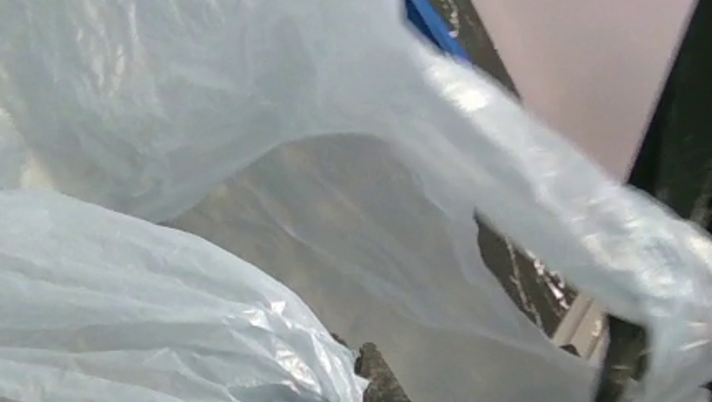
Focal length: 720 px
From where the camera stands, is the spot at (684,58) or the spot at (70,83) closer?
The spot at (684,58).

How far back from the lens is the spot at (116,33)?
About 300 millimeters.

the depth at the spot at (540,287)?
Maybe 614 millimeters.

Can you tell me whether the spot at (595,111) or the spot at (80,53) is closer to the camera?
The spot at (80,53) sits closer.

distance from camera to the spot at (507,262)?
589 millimeters from the camera.

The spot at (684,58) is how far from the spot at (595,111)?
The distance is about 535 millimeters.

